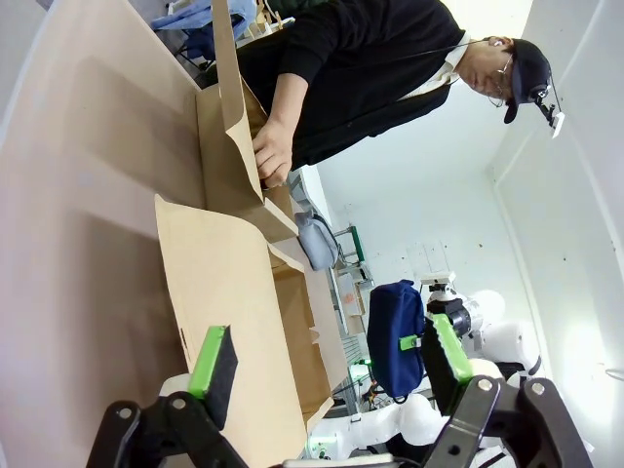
Prompt: distance camera the spot at pixel (422, 314)
Response: 63.8 centimeters

Prompt: For this photo, is the spot at pixel (281, 120) or the spot at pixel (369, 403) closer to the camera?
Response: the spot at pixel (281, 120)

Prompt: Find the distance between the spot at pixel (590, 317) and the spot at pixel (605, 111).
Response: 190.7 centimeters

